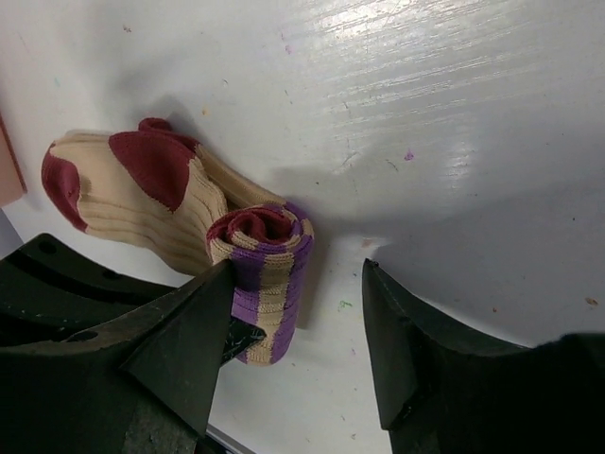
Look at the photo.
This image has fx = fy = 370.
How far are the tips of the gripper jaws from the short tan sock seen at <124, 213>, in inches? Roughly 5.1 in.
Gripper needs to go left or right to reach the tight roll seen at <269, 274>? Left.
How far away from the viewer does the tight roll seen at <269, 274> sit, in inches? Roughly 5.7 in.
